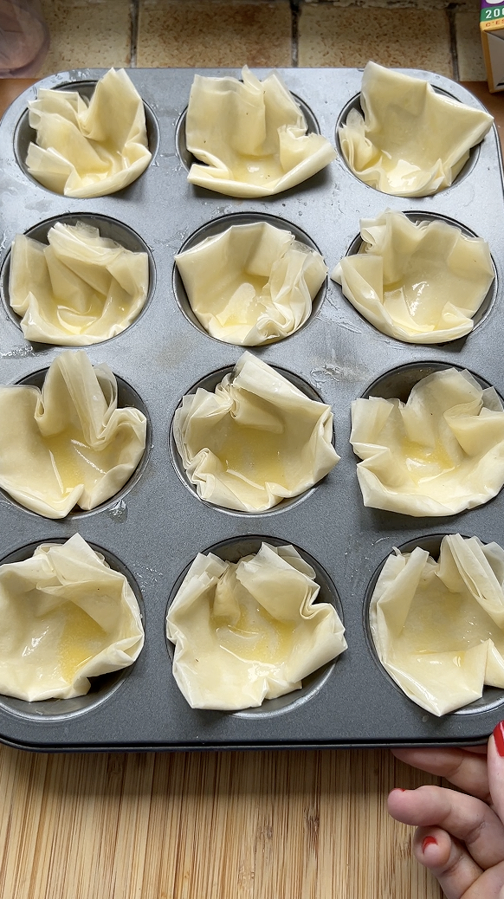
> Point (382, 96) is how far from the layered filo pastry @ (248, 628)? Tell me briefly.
They're about 10.7 in apart.
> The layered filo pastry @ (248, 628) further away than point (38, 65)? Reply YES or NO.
NO
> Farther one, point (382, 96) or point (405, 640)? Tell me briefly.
Point (382, 96) sits farther back.
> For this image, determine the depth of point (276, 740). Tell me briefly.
Close to 16.5 in.
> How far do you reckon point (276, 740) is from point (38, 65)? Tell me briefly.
Looks like 15.2 in.
